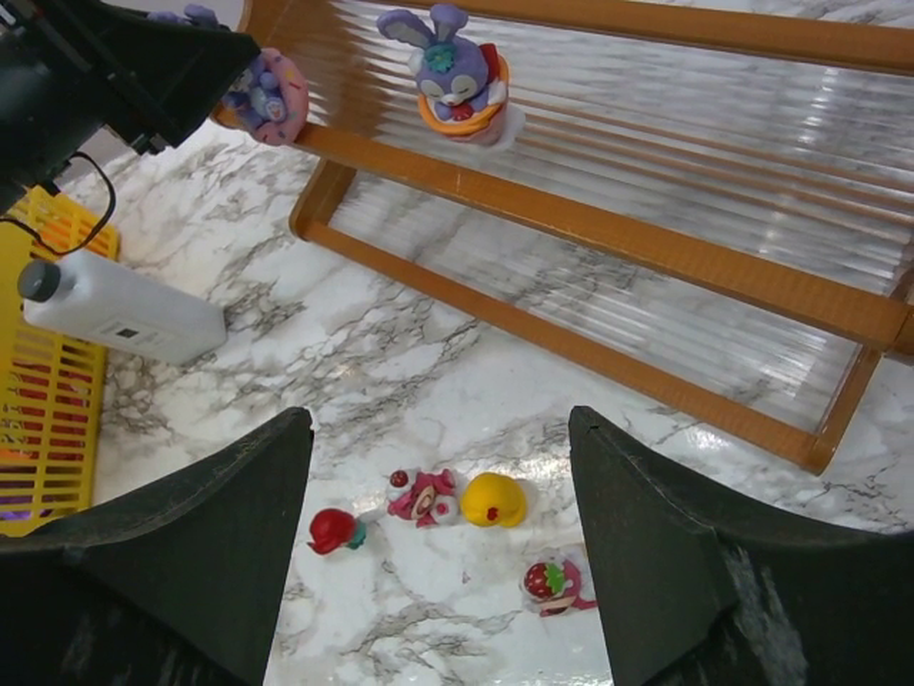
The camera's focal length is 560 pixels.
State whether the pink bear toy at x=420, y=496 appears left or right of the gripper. Left
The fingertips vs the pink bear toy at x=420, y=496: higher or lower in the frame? Higher
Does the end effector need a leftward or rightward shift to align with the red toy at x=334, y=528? Left
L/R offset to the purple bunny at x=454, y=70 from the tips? Right 0.5cm
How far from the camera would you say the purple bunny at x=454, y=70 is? 27.2cm
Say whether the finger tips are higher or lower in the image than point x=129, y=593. Higher
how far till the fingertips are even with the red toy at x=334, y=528 9.3cm
